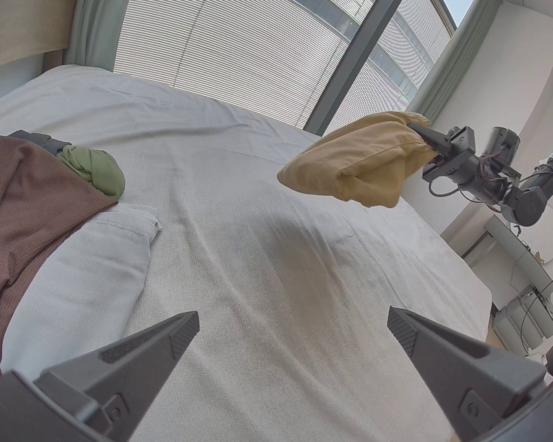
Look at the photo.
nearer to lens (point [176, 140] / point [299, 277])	point [299, 277]
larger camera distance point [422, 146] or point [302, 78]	point [302, 78]
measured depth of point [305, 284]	0.313 meters
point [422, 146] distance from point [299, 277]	0.266 meters
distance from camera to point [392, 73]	1.195 meters
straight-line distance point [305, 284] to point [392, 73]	1.743 meters
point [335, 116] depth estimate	1.343 meters
